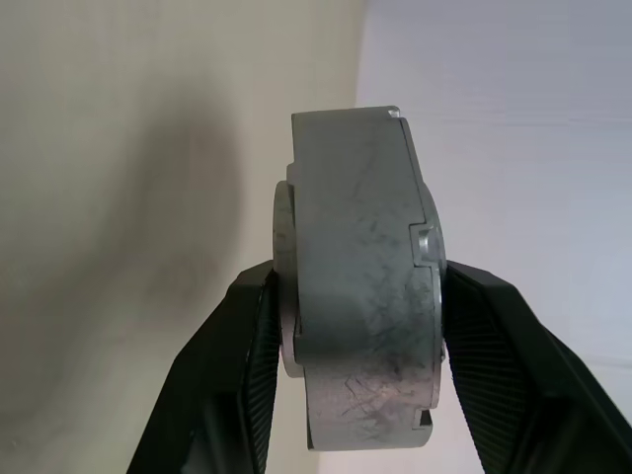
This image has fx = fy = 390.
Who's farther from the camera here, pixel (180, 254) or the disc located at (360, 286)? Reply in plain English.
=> In terms of distance to the camera, between pixel (180, 254) and the disc located at (360, 286) the larger belongs to pixel (180, 254).
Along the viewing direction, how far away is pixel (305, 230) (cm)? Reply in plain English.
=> From the lens, pixel (305, 230) is about 8.3 cm away.
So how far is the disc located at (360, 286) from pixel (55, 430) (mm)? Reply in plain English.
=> Taking depth into account, the disc located at (360, 286) and pixel (55, 430) are 89 mm apart.
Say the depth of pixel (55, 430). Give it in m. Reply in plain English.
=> From the viewpoint of this photo, pixel (55, 430) is 0.100 m away.
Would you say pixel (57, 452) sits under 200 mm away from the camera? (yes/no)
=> yes
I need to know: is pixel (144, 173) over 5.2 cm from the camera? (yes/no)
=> yes
